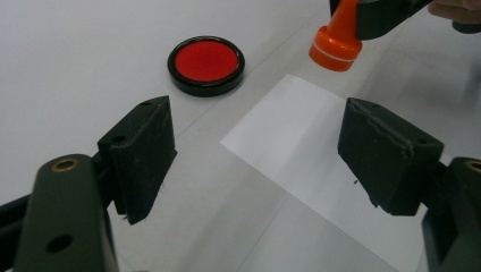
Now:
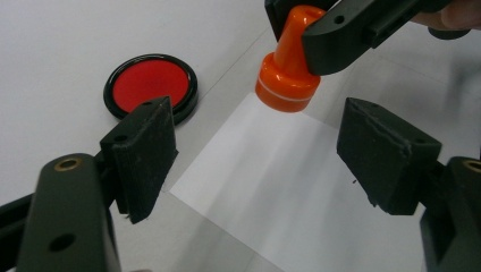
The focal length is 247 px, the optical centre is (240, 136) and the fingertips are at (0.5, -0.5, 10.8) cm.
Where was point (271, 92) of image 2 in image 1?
[324, 53]
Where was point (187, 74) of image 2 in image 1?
[237, 54]
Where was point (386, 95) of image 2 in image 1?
[408, 86]
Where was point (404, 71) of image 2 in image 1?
[425, 68]
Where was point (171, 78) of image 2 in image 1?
[223, 56]
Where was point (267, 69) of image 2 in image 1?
[322, 36]
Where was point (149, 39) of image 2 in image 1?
[203, 25]
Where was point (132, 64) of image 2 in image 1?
[192, 42]
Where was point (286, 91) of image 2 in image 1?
[336, 51]
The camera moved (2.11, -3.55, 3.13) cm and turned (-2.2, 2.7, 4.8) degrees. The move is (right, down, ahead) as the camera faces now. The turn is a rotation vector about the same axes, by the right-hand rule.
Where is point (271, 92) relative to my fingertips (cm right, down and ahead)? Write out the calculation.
In image 1: (324, 53)
Lens distortion: small
Corrected for the turn = (324, 53) rotated by (2.2, -2.7, -4.8) degrees = (305, 37)
Disparity in y = 37 - 92 = -55 px
Pixels from centre = 37 - 136 = -99 px
Depth = (focal length * move down - pixels from centre * move ahead) / disparity = (247 * (-3.55) - (-99) * 3.13) / (-55) = (-876.85 - (-309.87)) / (-55) = -566.98 / (-55) = 10.3 cm
Right of the camera = (x - centre x) * depth / focal length = (271 - 240) * 10.3 / 247 = 1.3 cm
Down from the camera = (y - centre y) * depth / focal length = (92 - 136) * 10.3 / 247 = -1.8 cm
Offset = (right, down, depth) - fingertips = (1.3, -1.8, 10.3) - (0.5, -0.5, 10.8) = (0.8, -1.3, -0.5) cm
Is that point where the fingertips would close? maybe
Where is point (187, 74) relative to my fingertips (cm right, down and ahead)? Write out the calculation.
In image 1: (237, 54)
Lens distortion: small
Corrected for the turn = (237, 54) rotated by (2.2, -2.7, -4.8) degrees = (218, 44)
Disparity in x = 218 - 187 = 31 px
Pixels from centre = 218 - 240 = -22 px
Depth = (focal length * move right - pixels from centre * move ahead) / disparity = (247 * 2.11 - (-22) * 3.13) / 31 = (521.17 - (-68.86)) / 31 = 590.03 / 31 = 19.0 cm
Right of the camera = (x - centre x) * depth / focal length = (187 - 240) * 19.0 / 247 = -4.1 cm
Down from the camera = (y - centre y) * depth / focal length = (74 - 136) * 19.0 / 247 = -4.8 cm
Offset = (right, down, depth) - fingertips = (-4.1, -4.8, 19.0) - (0.5, -0.5, 10.8) = (-4.6, -4.3, 8.2) cm
Is that point where the fingertips would close? no
